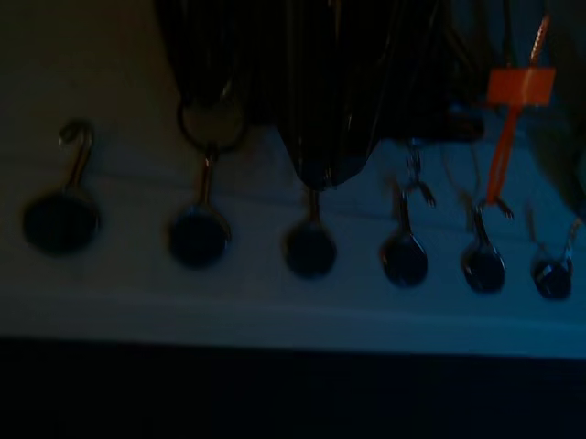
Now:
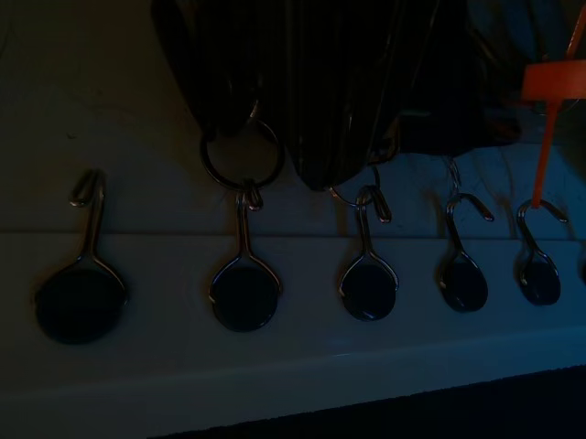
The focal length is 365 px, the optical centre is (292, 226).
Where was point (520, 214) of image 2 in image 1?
[478, 210]
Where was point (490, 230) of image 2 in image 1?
[445, 220]
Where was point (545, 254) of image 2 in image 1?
[494, 249]
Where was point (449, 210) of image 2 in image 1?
[404, 196]
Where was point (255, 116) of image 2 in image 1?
[228, 92]
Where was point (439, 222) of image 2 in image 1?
[394, 206]
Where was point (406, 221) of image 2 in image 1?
[361, 200]
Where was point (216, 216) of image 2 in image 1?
[184, 171]
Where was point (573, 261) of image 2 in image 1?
[527, 260]
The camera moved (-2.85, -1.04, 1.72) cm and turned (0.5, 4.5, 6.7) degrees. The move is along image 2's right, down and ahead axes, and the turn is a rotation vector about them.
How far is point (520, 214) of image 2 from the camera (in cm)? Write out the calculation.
In image 1: (478, 210)
Lens distortion: small
With the camera's turn undone = (478, 210) rotated by (-0.5, -4.5, -6.7) degrees = (440, 195)
Disparity in x = 440 - 520 = -80 px
Pixels from centre = 440 - 292 = 148 px
Depth = (focal length · move right - pixels from centre · move ahead) / disparity = (365 · (-2.85) - 148 · 1.72) / (-80) = (-1040.25 - 254.56) / (-80) = -1294.81 / (-80) = 16.2 cm
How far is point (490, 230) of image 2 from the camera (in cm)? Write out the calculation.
In image 1: (445, 220)
Lens distortion: small
With the camera's turn undone = (445, 220) rotated by (-0.5, -4.5, -6.7) degrees = (411, 208)
Disparity in x = 411 - 490 = -79 px
Pixels from centre = 411 - 292 = 119 px
Depth = (focal length · move right - pixels from centre · move ahead) / disparity = (365 · (-2.85) - 119 · 1.72) / (-79) = (-1040.25 - 204.68) / (-79) = -1244.93 / (-79) = 15.8 cm
